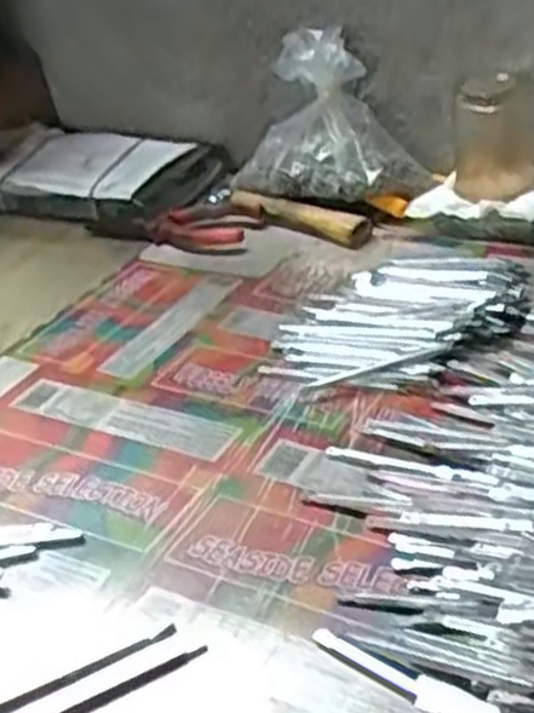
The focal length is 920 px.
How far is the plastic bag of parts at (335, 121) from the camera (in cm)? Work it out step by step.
Edge pixels: (233, 181), (433, 181)
True size ≈ 15.5 cm
Size in the image = 433 - 233 = 200 px
Depth = focal length * true size / size in the image = 920 * 15.5 / 200 = 71.3 cm
